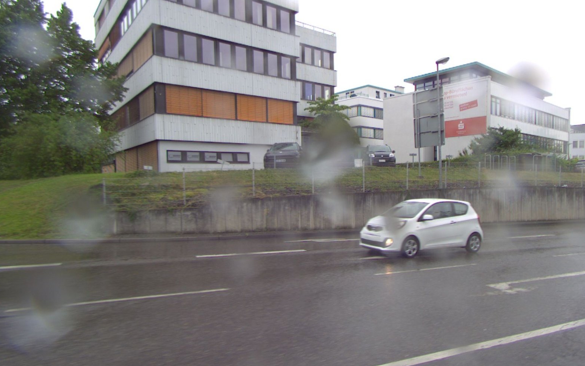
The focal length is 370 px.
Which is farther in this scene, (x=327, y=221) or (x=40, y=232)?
(x=327, y=221)

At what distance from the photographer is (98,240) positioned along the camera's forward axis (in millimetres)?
11262

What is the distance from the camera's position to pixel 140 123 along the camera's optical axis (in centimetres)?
2348

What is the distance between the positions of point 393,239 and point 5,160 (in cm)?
2055

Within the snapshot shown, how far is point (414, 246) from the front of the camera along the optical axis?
30.9 feet

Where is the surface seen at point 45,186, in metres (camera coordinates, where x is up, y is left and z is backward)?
(-0.14, 9.27, -14.05)

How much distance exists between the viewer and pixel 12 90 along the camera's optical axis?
58.5ft

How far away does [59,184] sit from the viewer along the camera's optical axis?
553 inches

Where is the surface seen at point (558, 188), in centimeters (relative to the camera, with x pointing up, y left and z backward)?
(-34, -1649, -2235)

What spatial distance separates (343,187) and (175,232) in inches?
275

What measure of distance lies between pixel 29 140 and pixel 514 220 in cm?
2406

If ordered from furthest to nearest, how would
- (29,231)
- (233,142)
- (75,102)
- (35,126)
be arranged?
(233,142) → (75,102) → (35,126) → (29,231)

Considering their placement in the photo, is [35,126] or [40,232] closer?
[40,232]

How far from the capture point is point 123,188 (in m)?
13.1

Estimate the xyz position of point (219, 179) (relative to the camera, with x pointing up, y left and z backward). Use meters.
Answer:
(0.13, 2.92, -14.85)

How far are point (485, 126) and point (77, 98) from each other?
37340 millimetres

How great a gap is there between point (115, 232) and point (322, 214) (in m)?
7.53

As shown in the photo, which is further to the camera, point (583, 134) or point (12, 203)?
point (583, 134)

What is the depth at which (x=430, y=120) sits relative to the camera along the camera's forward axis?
18.6 m

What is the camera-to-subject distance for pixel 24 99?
775 inches

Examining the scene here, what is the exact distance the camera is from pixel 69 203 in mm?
12666

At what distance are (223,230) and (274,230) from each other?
1.92 meters

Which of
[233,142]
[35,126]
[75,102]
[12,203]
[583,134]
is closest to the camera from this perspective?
[12,203]
